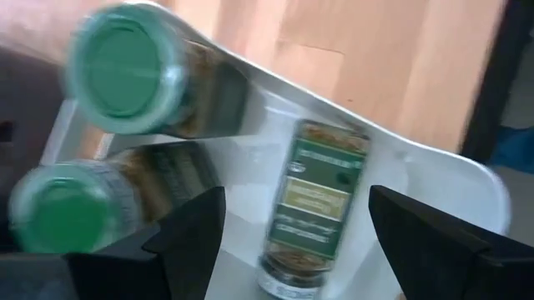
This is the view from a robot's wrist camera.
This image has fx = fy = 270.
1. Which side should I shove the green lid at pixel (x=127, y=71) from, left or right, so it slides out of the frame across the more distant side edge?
Left
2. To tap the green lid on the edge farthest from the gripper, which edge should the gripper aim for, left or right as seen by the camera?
Left
